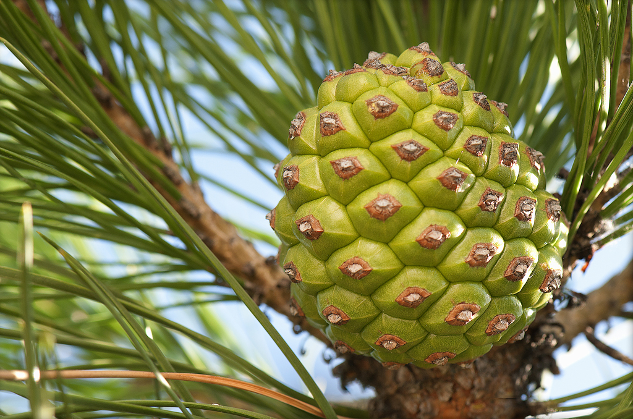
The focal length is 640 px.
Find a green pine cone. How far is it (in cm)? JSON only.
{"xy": [415, 215], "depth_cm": 18.1}
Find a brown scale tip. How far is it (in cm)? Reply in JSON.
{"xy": [410, 150], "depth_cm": 17.9}
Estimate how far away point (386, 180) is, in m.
0.18
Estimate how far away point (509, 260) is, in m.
0.18
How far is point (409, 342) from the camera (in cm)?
18.9
